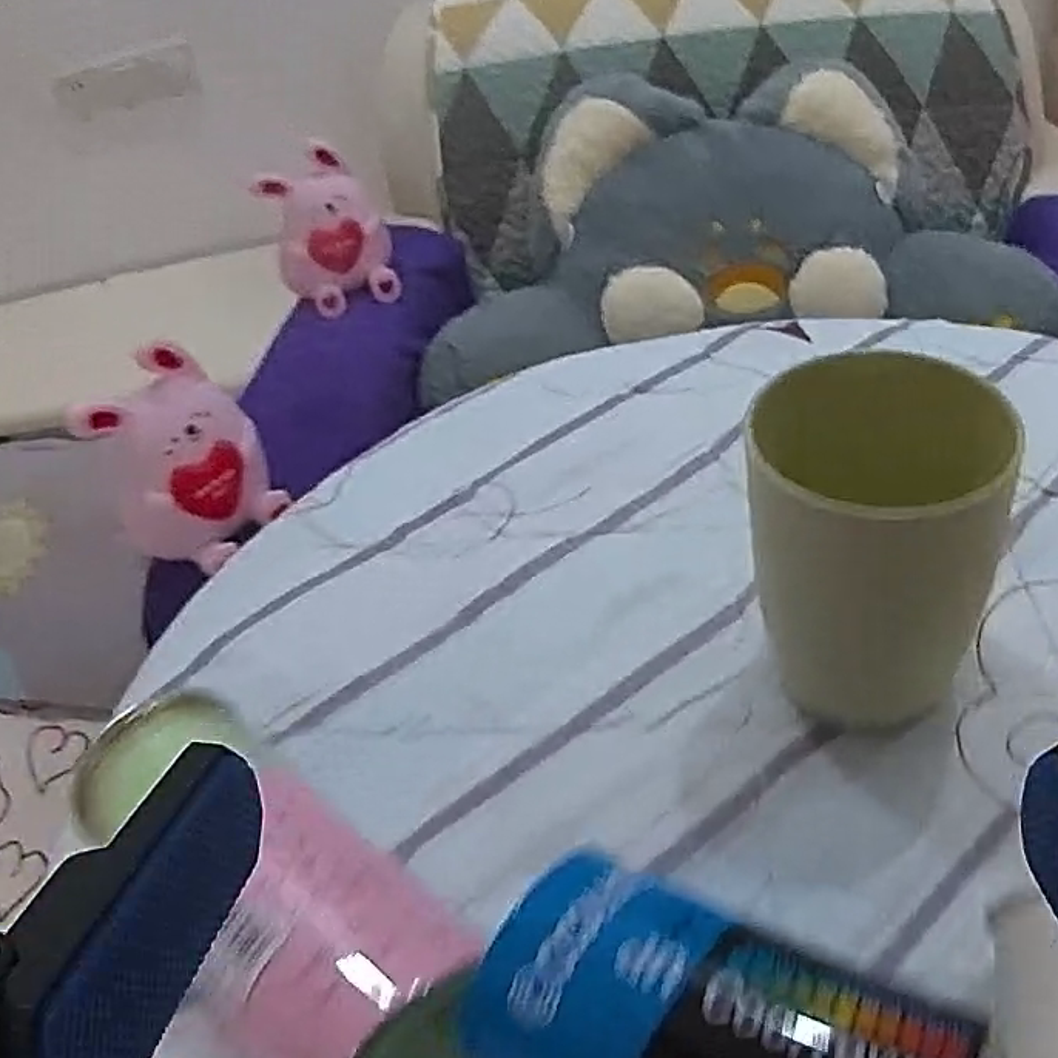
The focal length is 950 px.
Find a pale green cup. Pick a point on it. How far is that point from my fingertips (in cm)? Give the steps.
Where the fingertips would meet: pixel (631, 729), depth ≈ 13.1 cm
Pale green cup: pixel (882, 458), depth ≈ 28.7 cm
Ahead = object depth - fingertip depth = 28.7 - 13.1 = 15.6 cm
Right of the fingertips ≈ 7.7 cm
Down from the fingertips ≈ -4.2 cm
Straight-line distance = √(ahead² + right² + down²) = √(15.6² + 7.7² + (-4.2)²) = 17.9 cm
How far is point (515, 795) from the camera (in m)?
0.287
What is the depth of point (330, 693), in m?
0.325
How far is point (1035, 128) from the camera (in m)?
0.956
